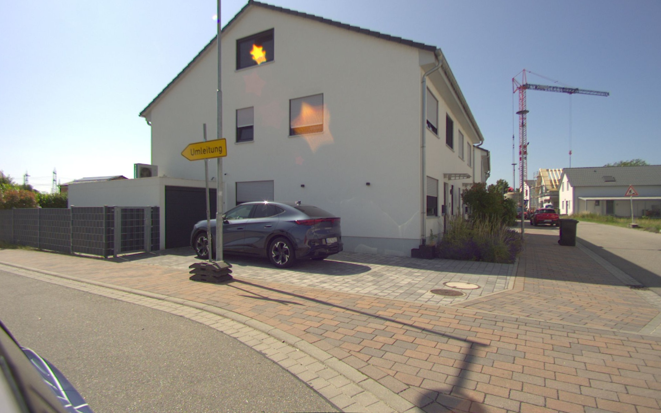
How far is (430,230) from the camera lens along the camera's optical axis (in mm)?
11111

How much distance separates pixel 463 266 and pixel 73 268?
9.40 metres

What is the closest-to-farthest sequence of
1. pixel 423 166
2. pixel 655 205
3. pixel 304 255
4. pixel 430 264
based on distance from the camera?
pixel 304 255 < pixel 430 264 < pixel 423 166 < pixel 655 205

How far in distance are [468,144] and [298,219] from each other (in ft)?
51.6

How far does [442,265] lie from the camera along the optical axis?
340 inches

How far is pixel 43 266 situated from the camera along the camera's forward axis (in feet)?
28.9

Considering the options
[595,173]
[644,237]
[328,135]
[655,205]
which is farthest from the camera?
[595,173]

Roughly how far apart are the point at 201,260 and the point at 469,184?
1446cm

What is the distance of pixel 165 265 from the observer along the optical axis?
28.1ft

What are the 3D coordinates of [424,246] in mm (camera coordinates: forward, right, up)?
(9717, 2799, -1140)

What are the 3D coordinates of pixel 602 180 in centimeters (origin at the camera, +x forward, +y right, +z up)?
(5127, 4139, 363)

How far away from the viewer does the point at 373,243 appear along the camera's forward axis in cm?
1082

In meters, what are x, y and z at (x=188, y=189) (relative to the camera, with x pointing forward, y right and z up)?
(12.50, -4.97, 0.57)

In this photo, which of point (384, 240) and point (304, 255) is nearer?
point (304, 255)

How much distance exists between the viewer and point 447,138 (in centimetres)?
1404

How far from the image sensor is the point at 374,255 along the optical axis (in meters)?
10.3

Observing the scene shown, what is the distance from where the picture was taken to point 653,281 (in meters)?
6.95

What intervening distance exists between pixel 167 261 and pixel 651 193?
211 feet

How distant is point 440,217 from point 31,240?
14.8 metres

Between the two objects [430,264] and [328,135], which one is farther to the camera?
[328,135]

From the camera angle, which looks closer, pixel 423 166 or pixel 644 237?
pixel 423 166

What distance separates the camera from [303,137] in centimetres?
1212

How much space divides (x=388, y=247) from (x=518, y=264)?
3.51 m
